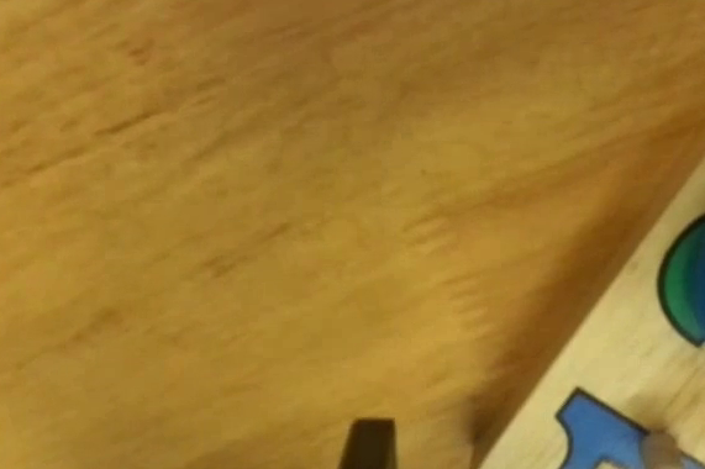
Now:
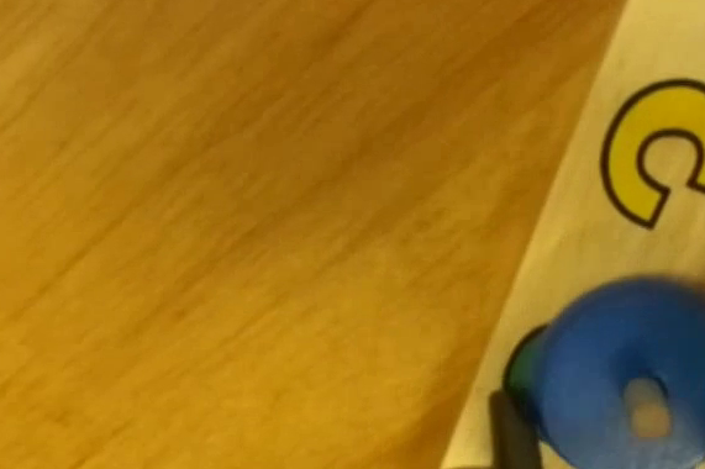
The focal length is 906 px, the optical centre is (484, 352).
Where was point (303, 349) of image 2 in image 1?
[454, 40]
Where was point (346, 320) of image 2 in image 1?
[516, 16]
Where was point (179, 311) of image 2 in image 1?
out of view
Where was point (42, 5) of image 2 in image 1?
out of view
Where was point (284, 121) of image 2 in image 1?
out of view
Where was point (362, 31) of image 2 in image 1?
out of view
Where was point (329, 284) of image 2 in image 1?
out of view
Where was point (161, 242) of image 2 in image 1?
out of view
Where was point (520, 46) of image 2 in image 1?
out of view
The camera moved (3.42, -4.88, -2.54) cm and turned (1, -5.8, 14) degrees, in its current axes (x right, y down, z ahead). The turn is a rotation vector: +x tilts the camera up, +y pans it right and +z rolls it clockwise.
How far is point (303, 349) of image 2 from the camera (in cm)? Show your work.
In image 1: (454, 40)
Lens distortion: small
With the camera's turn undone = (454, 40) rotated by (-1, 5.8, -14) degrees = (473, 63)
Shift in y = 63 - 349 = -286 px
Pixels from centre = 63 - 352 = -289 px
Depth = (focal length * move down - pixels from centre * move ahead) / shift = (906 * (-4.88) - (-289) * (-2.54)) / (-286) = (-4421.28 - 734.06) / (-286) = -5155.34 / (-286) = 18.0 cm
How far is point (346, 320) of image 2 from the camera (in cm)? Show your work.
In image 1: (516, 16)
Lens distortion: small
With the camera's turn undone = (516, 16) rotated by (-1, 5.8, -14) degrees = (527, 23)
Shift in y = 23 - 320 = -297 px
Pixels from centre = 23 - 352 = -329 px
Depth = (focal length * move down - pixels from centre * move ahead) / shift = (906 * (-4.88) - (-329) * (-2.54)) / (-297) = (-4421.28 - 835.66) / (-297) = -5256.94 / (-297) = 17.7 cm
